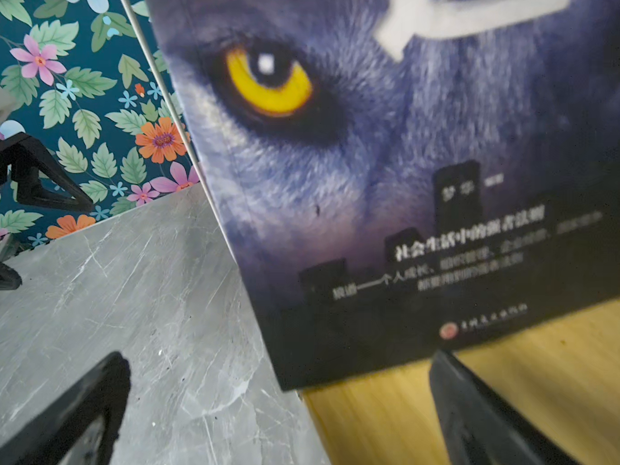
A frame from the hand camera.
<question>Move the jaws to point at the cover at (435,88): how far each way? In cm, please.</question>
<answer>right 4.1 cm, up 7.4 cm</answer>
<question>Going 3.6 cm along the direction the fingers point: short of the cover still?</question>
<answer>nope</answer>
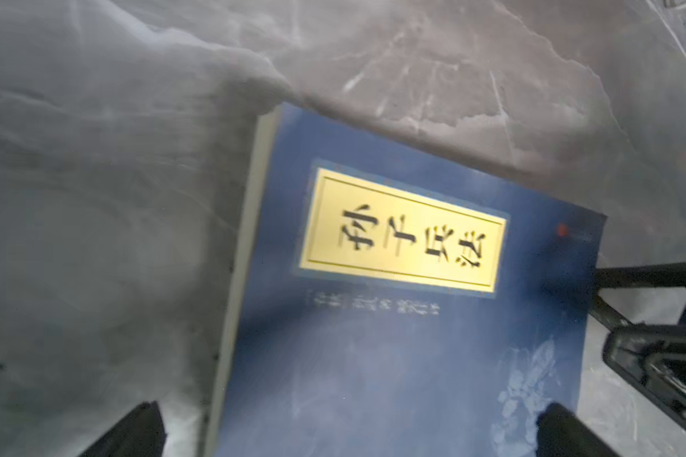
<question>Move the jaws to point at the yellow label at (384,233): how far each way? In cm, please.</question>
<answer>right 1.2 cm, up 1.9 cm</answer>
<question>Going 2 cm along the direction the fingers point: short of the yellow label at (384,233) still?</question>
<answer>yep</answer>
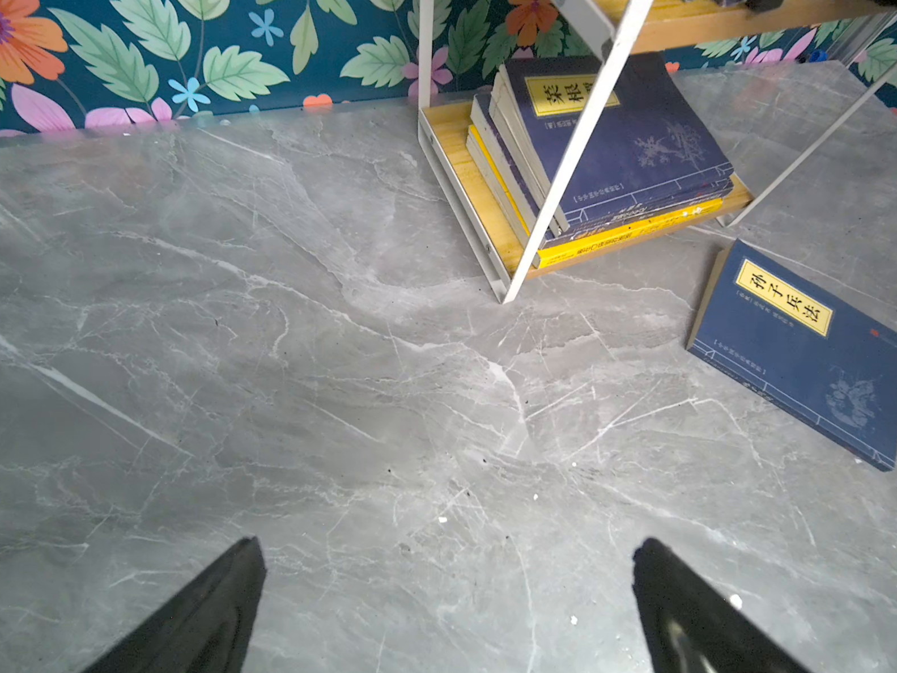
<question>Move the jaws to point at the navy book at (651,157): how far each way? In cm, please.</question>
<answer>right 17.3 cm, up 7.7 cm</answer>
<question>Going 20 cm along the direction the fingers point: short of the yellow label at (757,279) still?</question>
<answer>yep</answer>
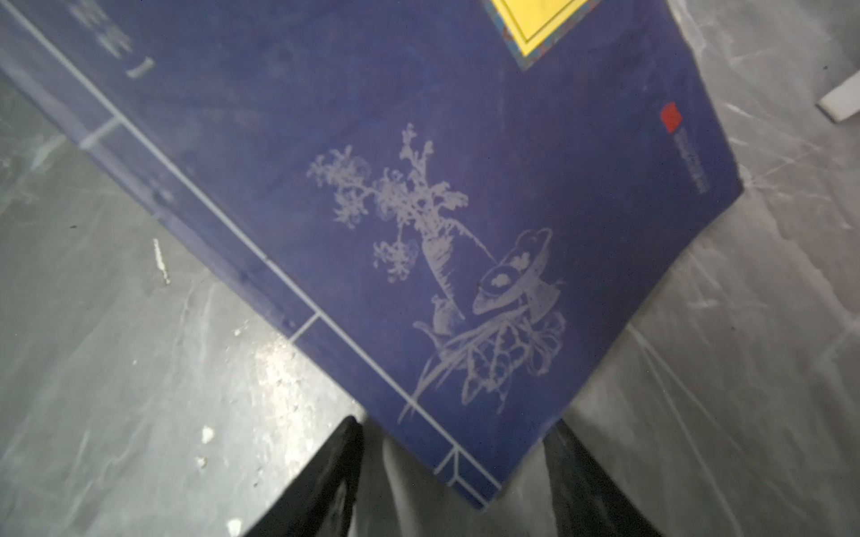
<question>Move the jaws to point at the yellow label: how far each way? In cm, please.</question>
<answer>right 2.7 cm, up 10.7 cm</answer>
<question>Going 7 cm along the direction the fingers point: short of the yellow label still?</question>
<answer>nope</answer>
